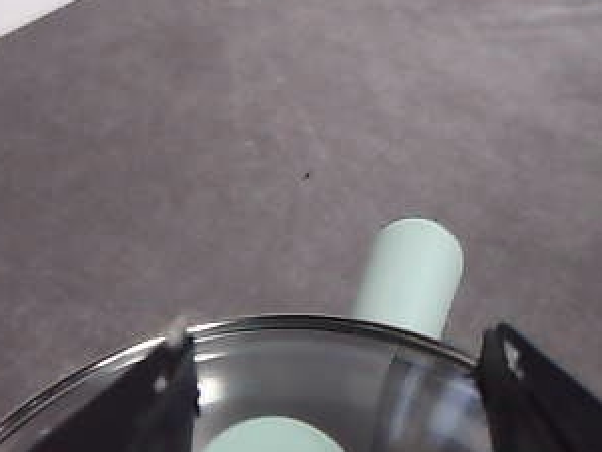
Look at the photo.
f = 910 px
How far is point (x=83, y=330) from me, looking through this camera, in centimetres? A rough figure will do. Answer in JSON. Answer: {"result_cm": 45}
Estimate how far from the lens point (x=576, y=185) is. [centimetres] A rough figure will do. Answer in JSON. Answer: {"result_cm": 53}
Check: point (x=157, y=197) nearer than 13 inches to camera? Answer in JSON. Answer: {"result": false}
